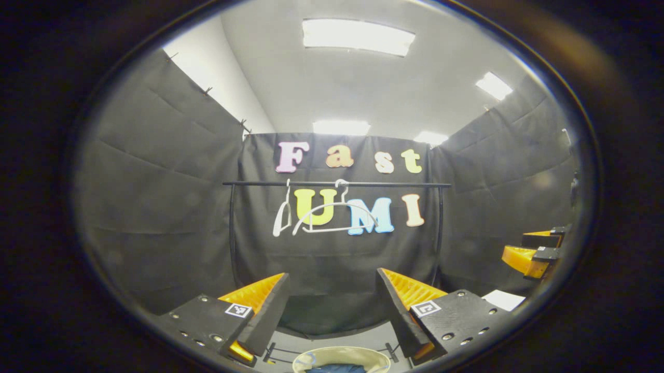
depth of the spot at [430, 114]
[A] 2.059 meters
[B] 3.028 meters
A
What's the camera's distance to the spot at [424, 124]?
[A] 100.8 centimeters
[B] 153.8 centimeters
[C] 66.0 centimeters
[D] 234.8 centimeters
D
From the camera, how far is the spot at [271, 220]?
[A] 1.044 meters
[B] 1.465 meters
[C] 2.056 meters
A
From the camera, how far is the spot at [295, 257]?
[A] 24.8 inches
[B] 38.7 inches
B
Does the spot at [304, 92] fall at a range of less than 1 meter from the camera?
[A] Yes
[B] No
B
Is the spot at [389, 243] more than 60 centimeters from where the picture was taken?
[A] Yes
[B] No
A
